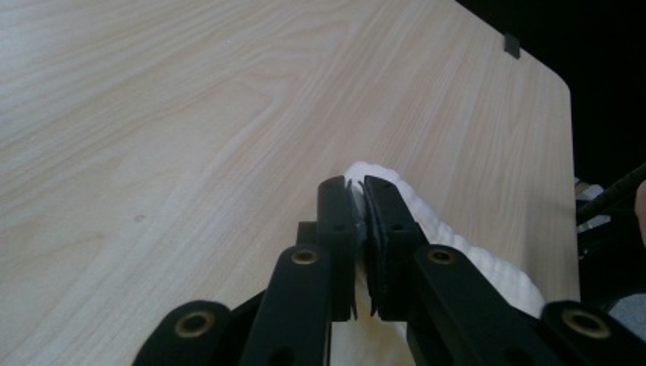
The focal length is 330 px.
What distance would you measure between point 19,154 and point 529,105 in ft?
1.271

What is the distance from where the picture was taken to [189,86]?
0.182 m

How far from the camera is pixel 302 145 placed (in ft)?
0.626

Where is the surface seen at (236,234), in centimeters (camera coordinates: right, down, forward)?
(-3.9, 2.3, 14.9)

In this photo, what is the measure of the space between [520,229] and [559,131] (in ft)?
0.525

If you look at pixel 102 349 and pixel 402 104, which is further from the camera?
pixel 402 104

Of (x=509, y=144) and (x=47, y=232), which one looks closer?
(x=47, y=232)

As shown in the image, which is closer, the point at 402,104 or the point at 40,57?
the point at 40,57

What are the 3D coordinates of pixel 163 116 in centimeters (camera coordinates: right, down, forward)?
(-8.0, -3.4, 16.6)

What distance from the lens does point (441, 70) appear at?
298mm

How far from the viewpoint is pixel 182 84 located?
18.1 centimetres

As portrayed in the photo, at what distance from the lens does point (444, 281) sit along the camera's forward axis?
0.062 m

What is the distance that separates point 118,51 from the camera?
0.176 metres

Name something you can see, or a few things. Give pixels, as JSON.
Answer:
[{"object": "towel", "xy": [492, 273]}]

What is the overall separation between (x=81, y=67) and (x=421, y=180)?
0.198 metres

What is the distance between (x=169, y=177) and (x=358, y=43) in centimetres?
19.0

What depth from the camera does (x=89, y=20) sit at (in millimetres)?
179

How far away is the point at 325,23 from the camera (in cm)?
26.6
